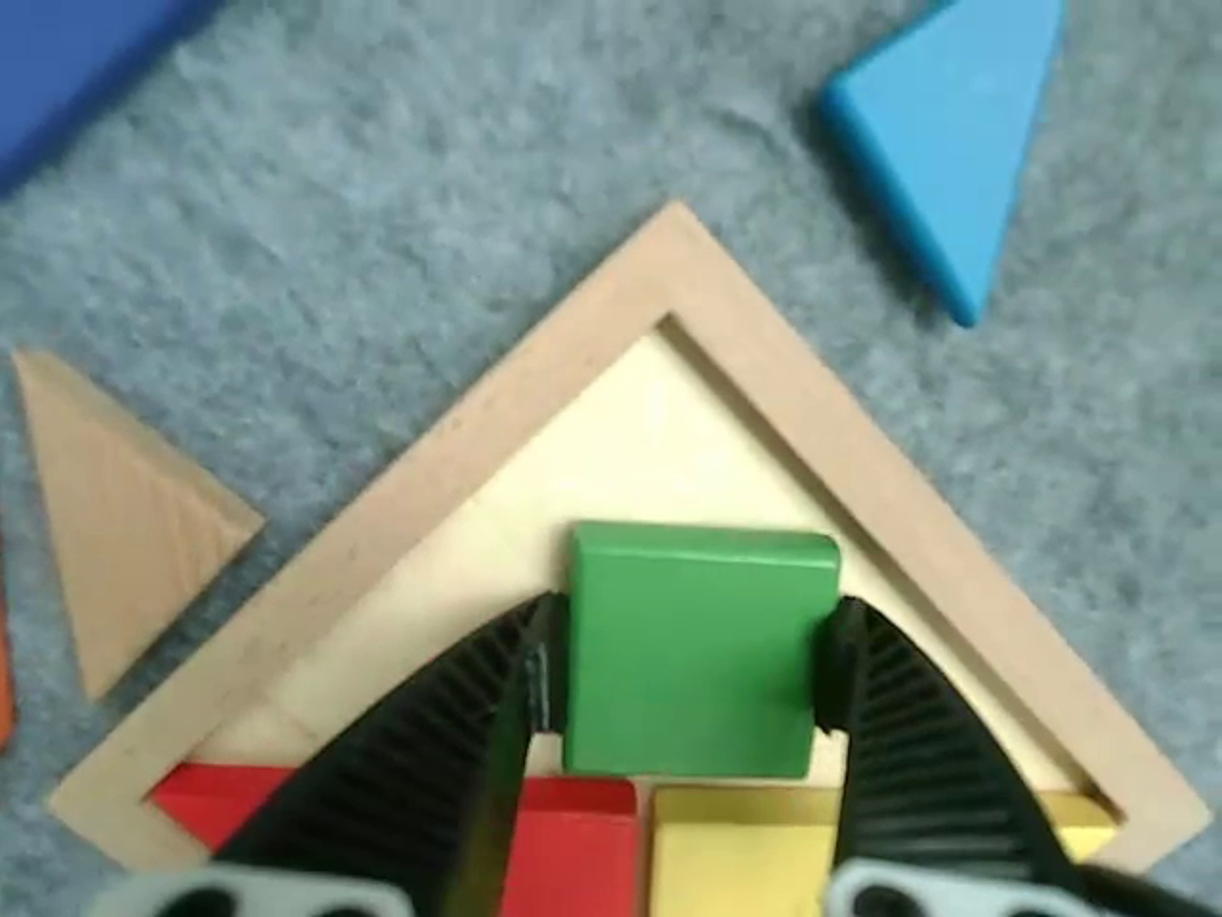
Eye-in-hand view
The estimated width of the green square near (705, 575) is 3.3 cm.
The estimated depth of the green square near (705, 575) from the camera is 11.1 cm.
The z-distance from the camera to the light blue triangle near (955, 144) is 9.9 cm.
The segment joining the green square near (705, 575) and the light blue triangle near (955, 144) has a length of 5.9 cm.
